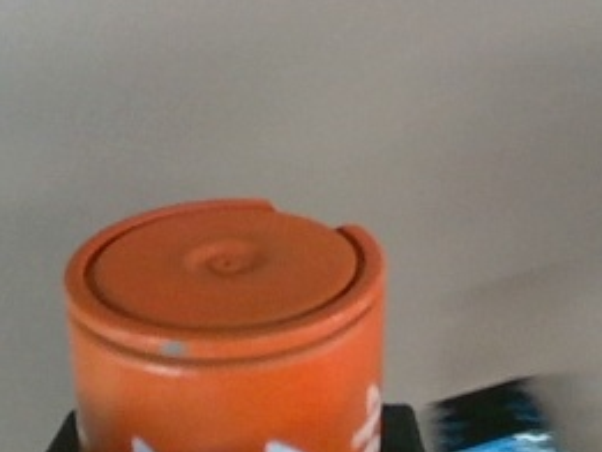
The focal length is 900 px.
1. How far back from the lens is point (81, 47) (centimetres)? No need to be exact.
Around 26 centimetres.
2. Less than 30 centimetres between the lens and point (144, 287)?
Yes.
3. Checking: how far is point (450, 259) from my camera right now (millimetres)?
Around 283 millimetres.
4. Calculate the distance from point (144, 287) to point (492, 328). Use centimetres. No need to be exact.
Around 19 centimetres.
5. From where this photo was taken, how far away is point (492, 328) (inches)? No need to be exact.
Around 12 inches.
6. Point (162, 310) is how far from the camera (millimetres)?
Around 122 millimetres.
